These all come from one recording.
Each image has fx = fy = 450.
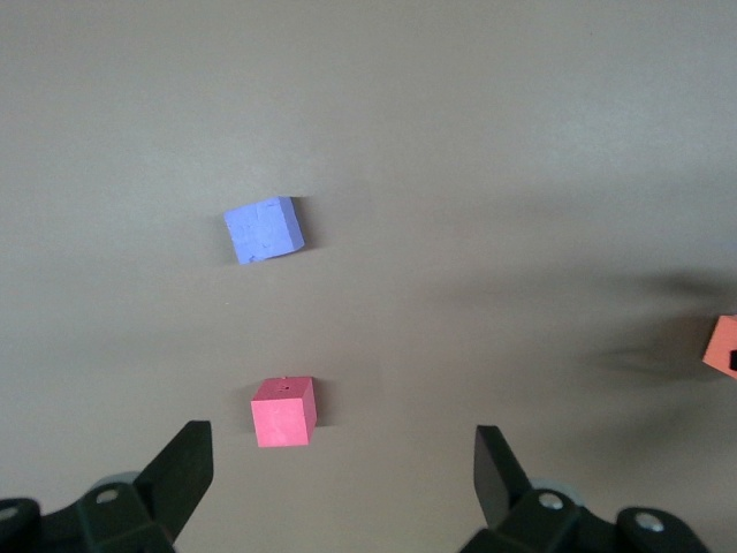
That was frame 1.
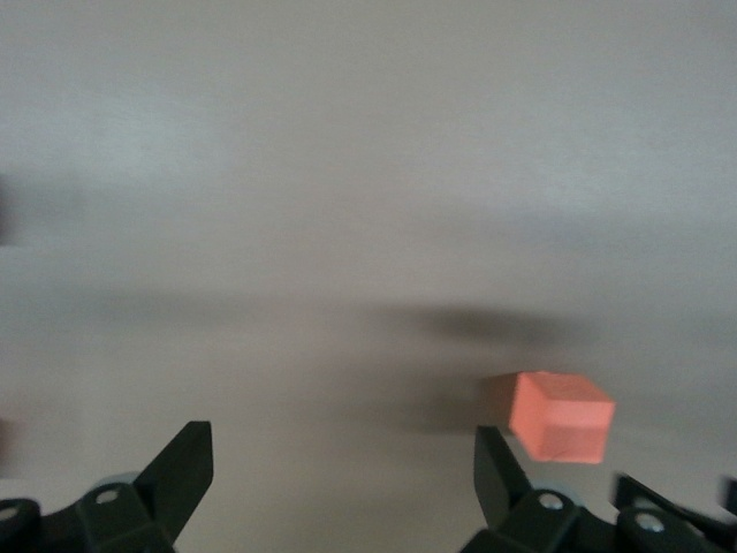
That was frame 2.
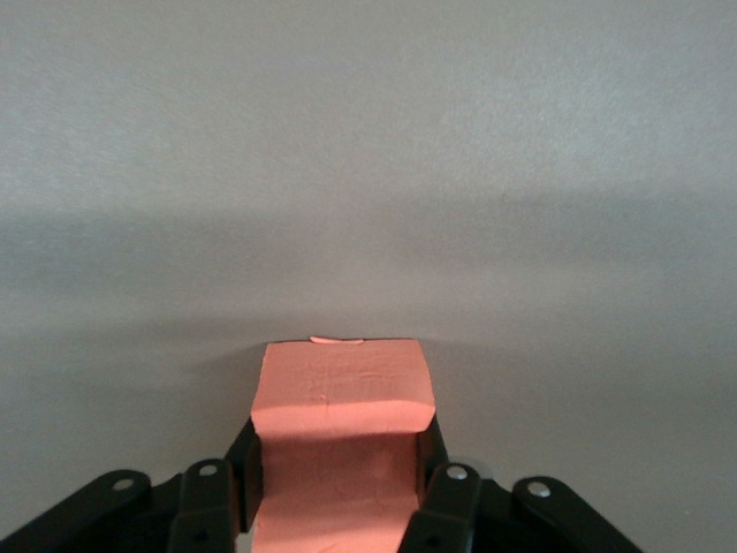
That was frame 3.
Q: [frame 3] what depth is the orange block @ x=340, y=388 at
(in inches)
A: 6
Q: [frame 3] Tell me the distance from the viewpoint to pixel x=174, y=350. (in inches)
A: 7
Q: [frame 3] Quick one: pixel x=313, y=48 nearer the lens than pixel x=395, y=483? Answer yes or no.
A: no
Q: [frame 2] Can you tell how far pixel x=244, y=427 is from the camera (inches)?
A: 17
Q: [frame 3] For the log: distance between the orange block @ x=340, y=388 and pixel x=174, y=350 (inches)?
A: 3
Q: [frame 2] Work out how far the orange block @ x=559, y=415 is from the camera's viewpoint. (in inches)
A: 15
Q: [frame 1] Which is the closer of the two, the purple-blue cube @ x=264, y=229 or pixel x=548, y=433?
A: purple-blue cube @ x=264, y=229
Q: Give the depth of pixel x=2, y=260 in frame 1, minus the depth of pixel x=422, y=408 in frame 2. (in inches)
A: 4
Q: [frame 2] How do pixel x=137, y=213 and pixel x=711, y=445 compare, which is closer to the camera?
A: pixel x=137, y=213
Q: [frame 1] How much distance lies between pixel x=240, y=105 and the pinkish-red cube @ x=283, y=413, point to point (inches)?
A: 14
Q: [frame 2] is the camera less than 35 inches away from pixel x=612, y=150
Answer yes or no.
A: yes
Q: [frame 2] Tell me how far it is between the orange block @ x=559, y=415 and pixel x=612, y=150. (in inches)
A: 9
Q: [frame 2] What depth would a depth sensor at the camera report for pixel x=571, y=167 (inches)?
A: 16
